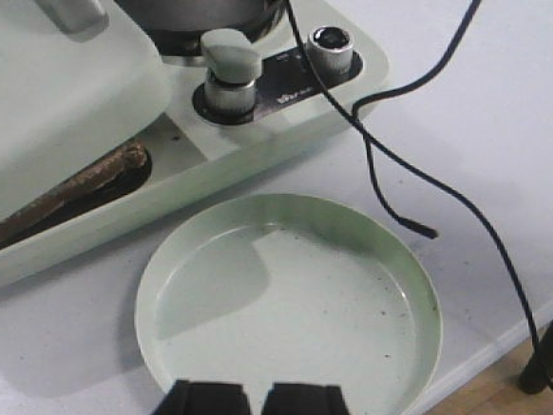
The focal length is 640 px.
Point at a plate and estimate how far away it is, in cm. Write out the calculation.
Position in the image: (271, 289)
Edges: (141, 279), (440, 336)
Size in pixels = √((440 - 141)² + (336 - 279)²) = 304 px
Physical size ≈ 18.5 cm
Distance from the camera = focal length × physical size / size in pixels = 640 × 18.5 / 304 = 38.9 cm
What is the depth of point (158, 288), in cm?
40.0
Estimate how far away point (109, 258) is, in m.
0.424
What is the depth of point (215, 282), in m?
0.411
